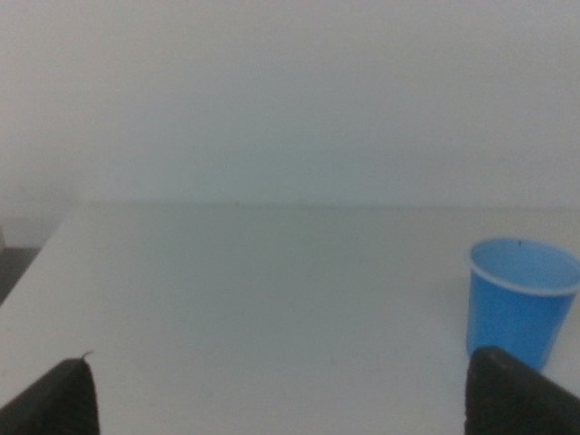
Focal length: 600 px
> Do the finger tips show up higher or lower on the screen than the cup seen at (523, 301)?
The finger tips are lower in the shot.
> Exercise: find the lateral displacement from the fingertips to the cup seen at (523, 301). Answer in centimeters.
The lateral shift required before the jaws line up with the cup seen at (523, 301) is 15.1 centimetres right.
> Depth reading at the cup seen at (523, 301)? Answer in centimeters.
From the lens, the cup seen at (523, 301) is about 36.3 centimetres away.
